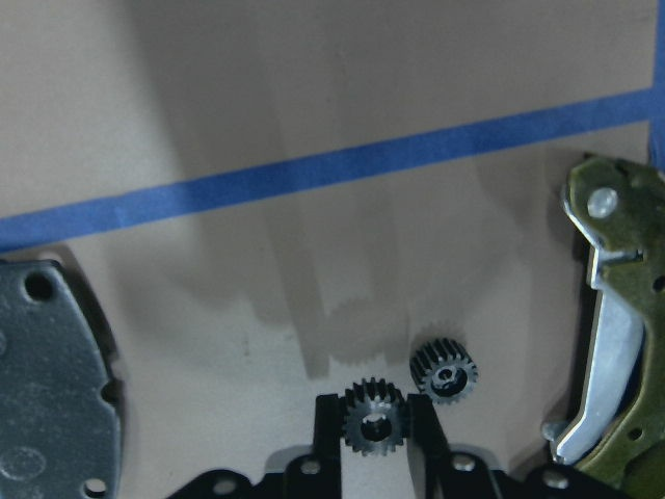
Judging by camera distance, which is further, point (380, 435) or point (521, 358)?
point (521, 358)

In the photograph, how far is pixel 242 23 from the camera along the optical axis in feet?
0.409

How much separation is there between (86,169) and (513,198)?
0.128 m

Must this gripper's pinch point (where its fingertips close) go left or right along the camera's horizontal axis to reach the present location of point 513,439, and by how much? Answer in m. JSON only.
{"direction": "right", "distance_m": 0.060}

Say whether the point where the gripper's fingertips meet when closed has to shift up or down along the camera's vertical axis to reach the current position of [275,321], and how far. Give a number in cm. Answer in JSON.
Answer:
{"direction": "up", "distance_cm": 3.4}

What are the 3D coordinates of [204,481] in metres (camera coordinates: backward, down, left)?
(-0.105, 0.050, 0.029)

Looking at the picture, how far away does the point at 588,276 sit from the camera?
0.157 m

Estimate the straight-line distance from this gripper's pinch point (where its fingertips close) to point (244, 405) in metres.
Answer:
0.045

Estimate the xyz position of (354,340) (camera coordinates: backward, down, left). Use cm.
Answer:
(-16.6, 3.1, -0.7)

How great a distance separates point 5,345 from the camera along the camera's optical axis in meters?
0.136

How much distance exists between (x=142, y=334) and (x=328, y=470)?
7.6cm

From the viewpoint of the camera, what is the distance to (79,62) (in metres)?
0.122

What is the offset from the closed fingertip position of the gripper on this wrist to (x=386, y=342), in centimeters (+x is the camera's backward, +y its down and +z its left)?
(-0.8, -2.6, -0.5)

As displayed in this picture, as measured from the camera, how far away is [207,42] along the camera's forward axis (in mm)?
125

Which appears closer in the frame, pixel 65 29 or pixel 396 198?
pixel 65 29

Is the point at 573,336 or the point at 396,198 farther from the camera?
the point at 573,336

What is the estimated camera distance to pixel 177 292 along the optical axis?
0.149 m

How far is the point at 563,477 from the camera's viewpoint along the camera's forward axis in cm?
10.5

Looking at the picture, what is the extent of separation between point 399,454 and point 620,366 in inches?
3.95

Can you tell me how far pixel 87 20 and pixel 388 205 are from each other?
0.308 feet

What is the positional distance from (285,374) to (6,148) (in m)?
0.106

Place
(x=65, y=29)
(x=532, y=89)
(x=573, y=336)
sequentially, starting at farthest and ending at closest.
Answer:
(x=573, y=336)
(x=532, y=89)
(x=65, y=29)

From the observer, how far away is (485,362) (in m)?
0.179

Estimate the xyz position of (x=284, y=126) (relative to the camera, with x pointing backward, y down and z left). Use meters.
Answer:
(-0.136, -0.035, 0.014)

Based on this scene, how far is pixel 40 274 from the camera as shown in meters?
0.132

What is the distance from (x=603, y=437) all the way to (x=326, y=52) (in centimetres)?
17.2

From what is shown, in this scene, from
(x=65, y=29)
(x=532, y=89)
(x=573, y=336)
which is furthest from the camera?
(x=573, y=336)
